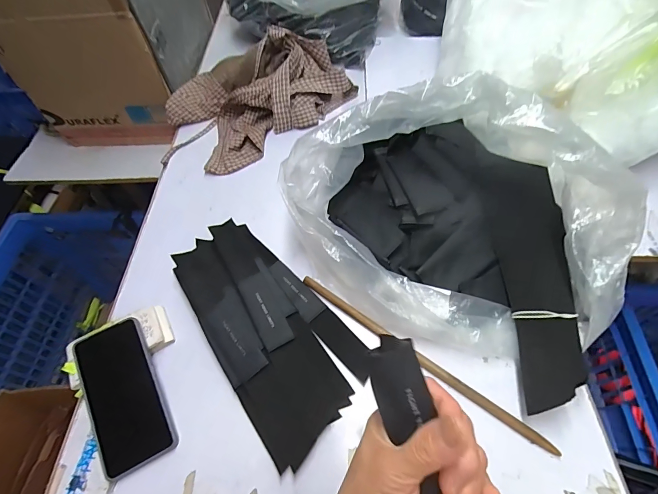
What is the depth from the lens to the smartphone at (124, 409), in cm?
41.9
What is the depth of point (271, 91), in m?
0.644
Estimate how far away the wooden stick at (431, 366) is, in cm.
44.4
